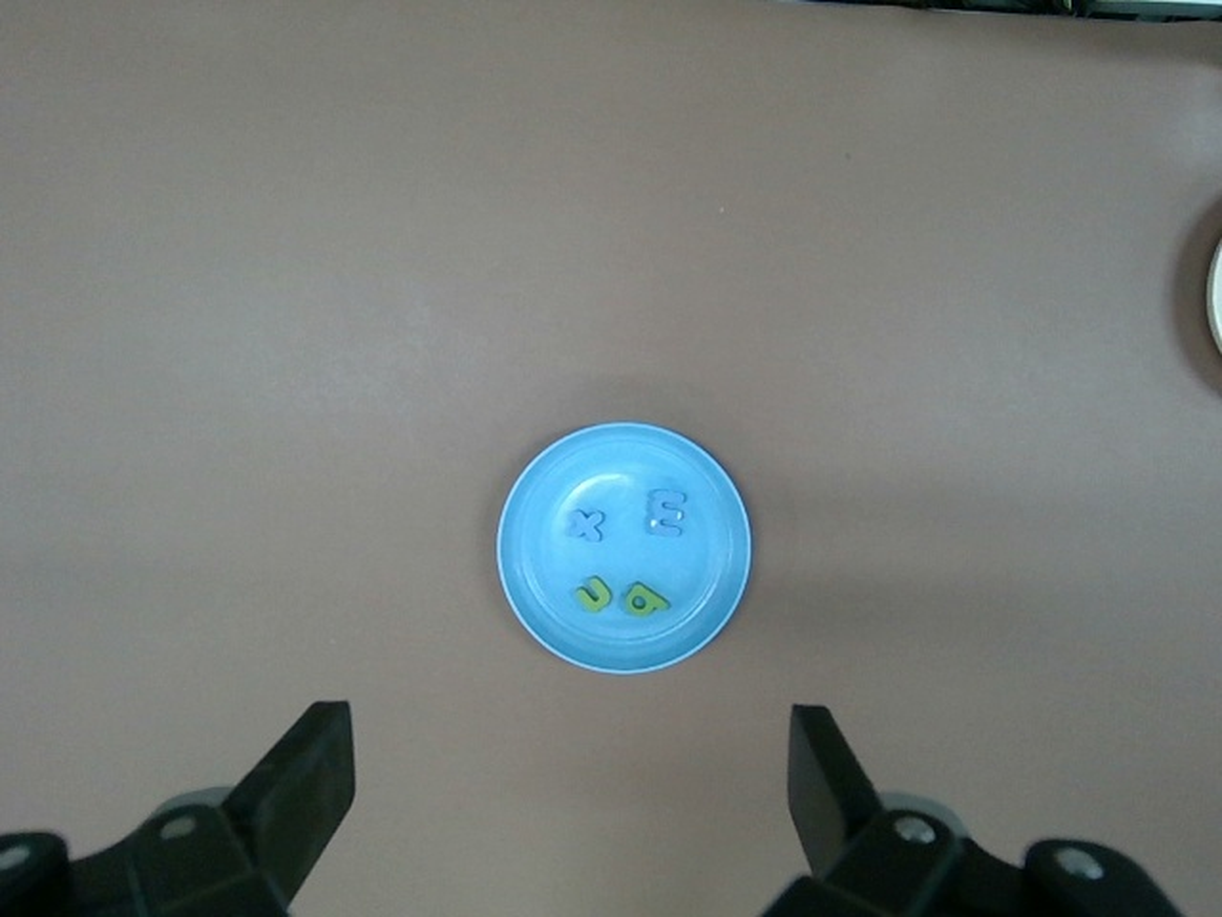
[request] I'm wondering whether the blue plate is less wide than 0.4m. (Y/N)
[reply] Y
